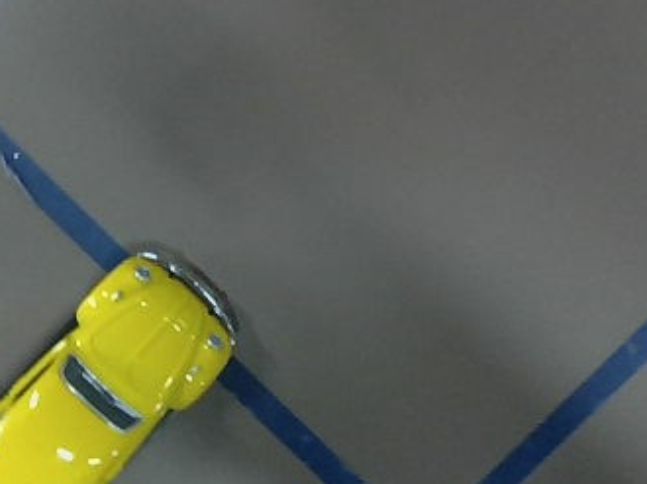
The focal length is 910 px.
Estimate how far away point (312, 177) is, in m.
0.305
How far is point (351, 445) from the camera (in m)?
0.313
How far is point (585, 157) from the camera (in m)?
0.302
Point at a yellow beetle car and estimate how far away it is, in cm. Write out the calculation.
Pixel: (149, 345)
Edges: (37, 360), (134, 449)
Apparent span = sqrt((134 - 37)^2 + (449 - 360)^2) = 132 px
True span: about 4.2 cm
Distance = focal length * true span / apparent span = 910 * 4.2 / 132 = 29.0 cm
